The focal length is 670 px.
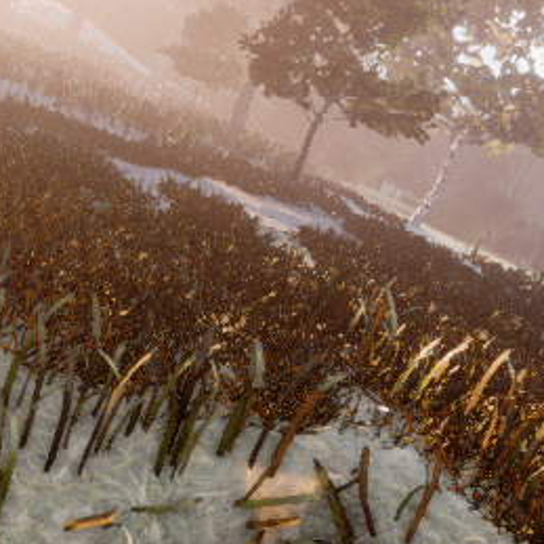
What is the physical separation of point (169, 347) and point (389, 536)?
3.15m

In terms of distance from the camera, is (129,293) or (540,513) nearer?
(540,513)

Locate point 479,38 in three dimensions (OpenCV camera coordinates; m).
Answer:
(12.94, -14.77, 41.90)

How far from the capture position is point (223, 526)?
540 cm

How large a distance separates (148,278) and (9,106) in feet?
39.2

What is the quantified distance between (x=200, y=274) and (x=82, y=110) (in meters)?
17.4

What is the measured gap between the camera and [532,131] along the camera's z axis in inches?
1539

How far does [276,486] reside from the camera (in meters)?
5.95

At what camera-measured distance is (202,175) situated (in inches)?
863

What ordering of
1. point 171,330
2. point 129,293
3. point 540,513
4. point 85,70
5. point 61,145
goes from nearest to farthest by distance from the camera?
point 540,513
point 171,330
point 129,293
point 61,145
point 85,70

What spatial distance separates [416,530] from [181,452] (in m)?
2.27

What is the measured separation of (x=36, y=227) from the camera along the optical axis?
29.8ft

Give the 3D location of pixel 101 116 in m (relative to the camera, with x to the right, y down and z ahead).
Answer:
(-7.02, -6.43, 26.86)

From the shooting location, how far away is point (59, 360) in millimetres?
5769

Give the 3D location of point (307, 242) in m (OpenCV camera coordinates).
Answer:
(0.85, -0.80, 16.94)

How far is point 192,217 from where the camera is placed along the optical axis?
13.8 meters

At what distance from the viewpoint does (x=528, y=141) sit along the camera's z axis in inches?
1629

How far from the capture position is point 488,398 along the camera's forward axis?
10.0 m

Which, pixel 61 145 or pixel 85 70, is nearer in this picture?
pixel 61 145

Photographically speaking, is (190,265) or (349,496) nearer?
(349,496)

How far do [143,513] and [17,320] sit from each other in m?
2.82

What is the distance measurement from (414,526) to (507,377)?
6.03 meters

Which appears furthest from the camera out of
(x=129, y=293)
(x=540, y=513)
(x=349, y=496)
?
(x=129, y=293)
